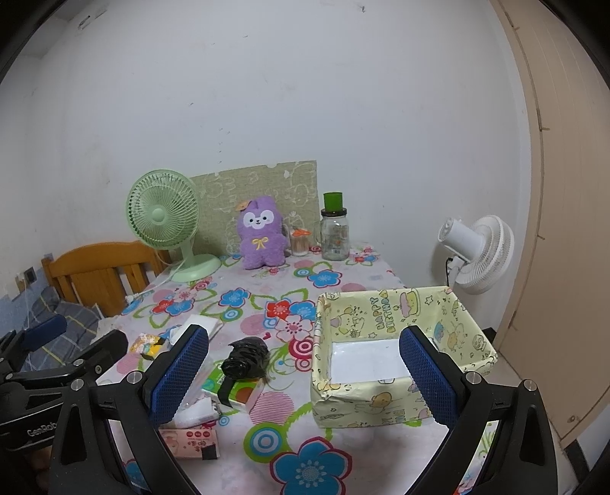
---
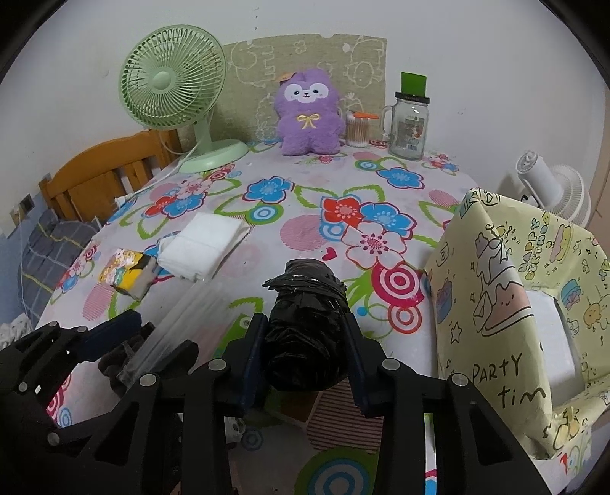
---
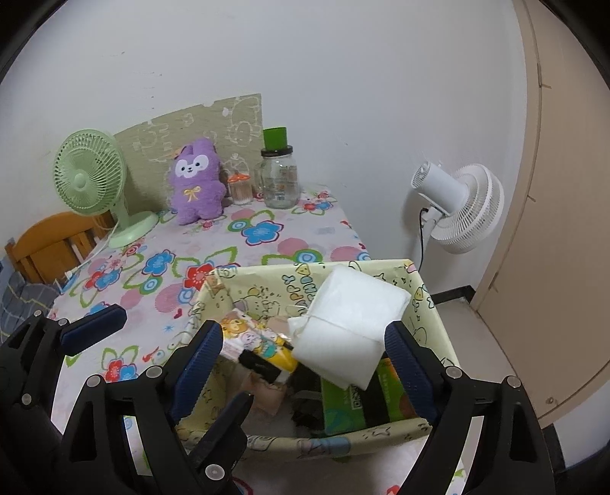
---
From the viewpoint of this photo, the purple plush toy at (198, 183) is 497 millimetres away.
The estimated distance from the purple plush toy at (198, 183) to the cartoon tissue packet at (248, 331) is 449 millimetres.
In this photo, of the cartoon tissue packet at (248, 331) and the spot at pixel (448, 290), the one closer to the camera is the cartoon tissue packet at (248, 331).
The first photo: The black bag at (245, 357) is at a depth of 278 millimetres.
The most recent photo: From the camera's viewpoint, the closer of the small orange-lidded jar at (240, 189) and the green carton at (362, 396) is the green carton.
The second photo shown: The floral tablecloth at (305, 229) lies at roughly 265 millimetres from the camera.
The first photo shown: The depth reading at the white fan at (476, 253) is 626 millimetres.
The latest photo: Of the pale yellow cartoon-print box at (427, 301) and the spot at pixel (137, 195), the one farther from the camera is the spot at pixel (137, 195).
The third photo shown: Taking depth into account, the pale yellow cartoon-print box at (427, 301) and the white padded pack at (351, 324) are 68 millimetres apart.
